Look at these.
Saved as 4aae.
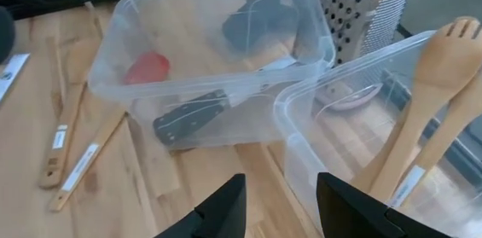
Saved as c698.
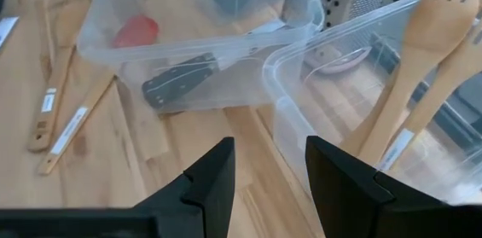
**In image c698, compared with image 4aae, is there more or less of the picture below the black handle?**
more

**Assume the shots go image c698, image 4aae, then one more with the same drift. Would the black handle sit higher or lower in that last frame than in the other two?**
lower

